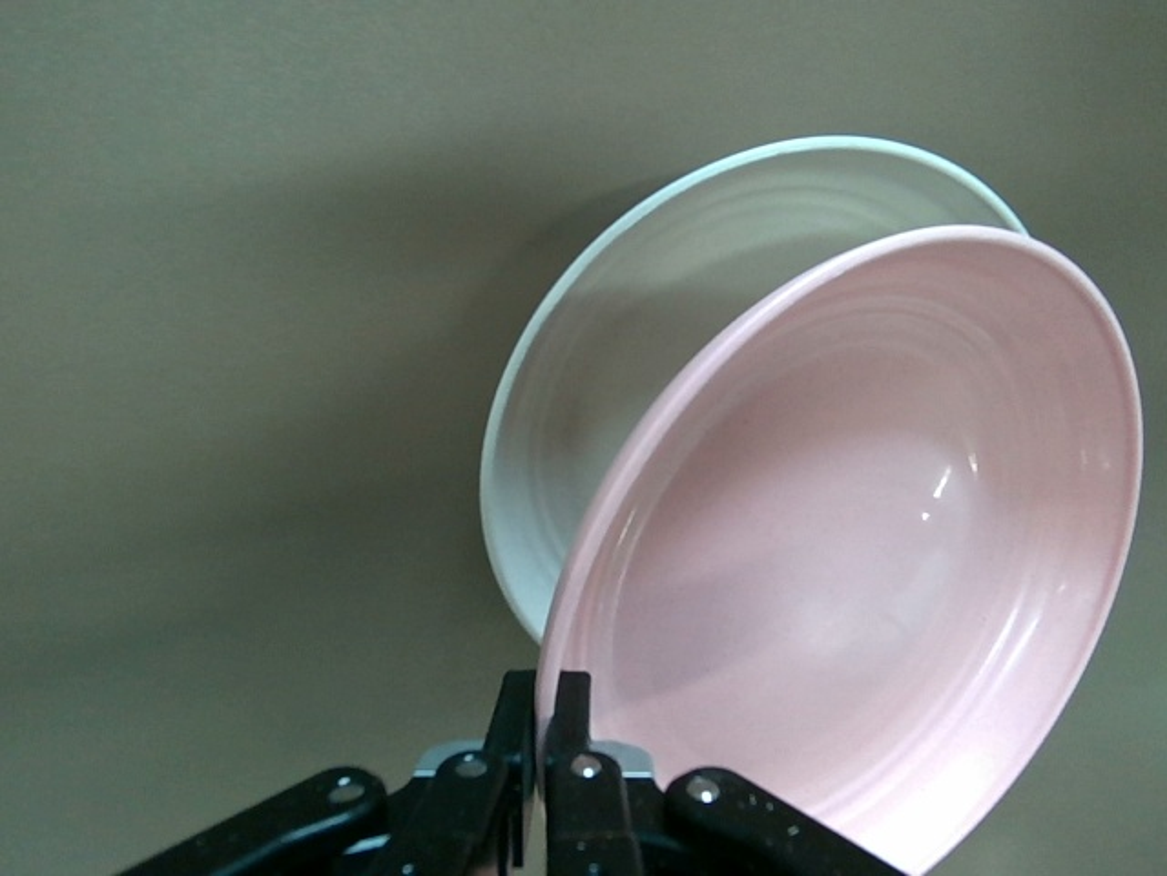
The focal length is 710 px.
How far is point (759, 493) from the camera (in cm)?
18.4
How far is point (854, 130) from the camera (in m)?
0.210
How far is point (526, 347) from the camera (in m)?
0.205
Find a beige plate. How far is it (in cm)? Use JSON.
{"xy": [620, 365], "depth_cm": 22.1}
